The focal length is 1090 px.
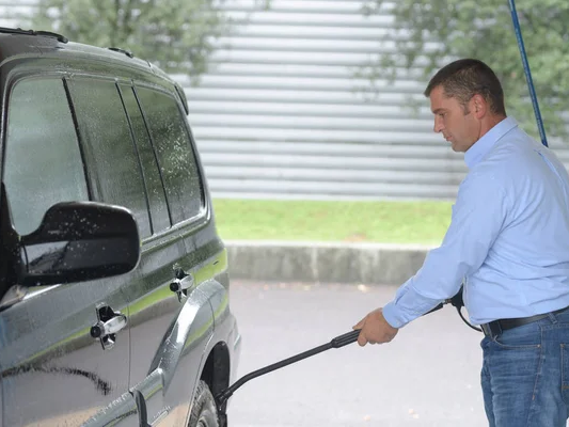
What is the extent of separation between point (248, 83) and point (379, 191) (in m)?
2.28

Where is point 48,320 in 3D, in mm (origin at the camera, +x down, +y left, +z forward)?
(244, 537, 2477)

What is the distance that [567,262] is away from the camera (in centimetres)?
384

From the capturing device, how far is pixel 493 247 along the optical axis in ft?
12.5

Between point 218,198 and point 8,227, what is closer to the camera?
point 8,227

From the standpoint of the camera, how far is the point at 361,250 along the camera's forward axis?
36.7 feet

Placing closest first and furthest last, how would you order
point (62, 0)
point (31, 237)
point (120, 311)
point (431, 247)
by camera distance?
point (31, 237), point (120, 311), point (431, 247), point (62, 0)

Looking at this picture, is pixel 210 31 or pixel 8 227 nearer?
pixel 8 227

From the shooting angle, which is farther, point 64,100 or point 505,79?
point 505,79

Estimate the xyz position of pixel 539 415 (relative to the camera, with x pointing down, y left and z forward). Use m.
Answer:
(0.70, -0.89, 3.77)

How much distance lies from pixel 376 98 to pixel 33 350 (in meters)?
12.2

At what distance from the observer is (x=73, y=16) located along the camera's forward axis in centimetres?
1361

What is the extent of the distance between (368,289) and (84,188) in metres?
8.34

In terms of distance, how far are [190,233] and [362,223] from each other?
380 inches

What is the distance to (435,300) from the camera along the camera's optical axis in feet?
12.6

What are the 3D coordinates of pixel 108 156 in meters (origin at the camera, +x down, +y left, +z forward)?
(-0.17, 0.51, 3.15)

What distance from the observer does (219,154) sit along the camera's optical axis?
14653mm

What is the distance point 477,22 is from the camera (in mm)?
13970

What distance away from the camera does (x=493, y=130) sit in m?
3.92

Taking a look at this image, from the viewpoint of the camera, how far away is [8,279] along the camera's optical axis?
2.25 meters

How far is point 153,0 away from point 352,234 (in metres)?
3.99

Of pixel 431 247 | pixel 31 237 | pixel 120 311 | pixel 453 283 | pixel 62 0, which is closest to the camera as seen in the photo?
pixel 31 237

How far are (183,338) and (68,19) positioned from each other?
10829 mm
